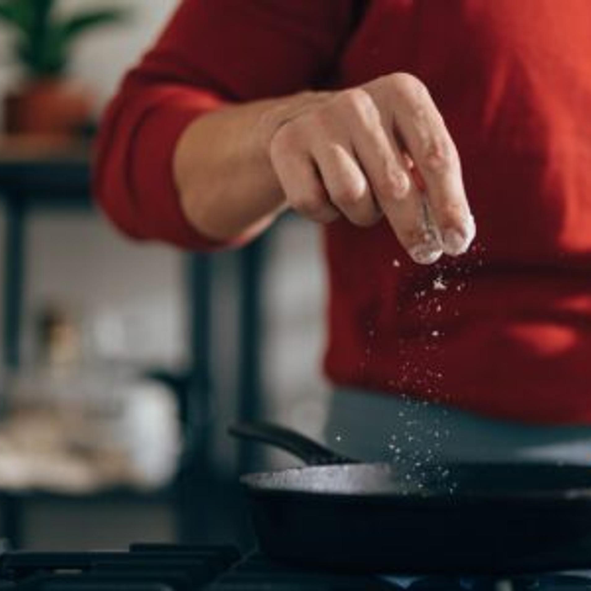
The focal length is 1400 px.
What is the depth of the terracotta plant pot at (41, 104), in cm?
267.4
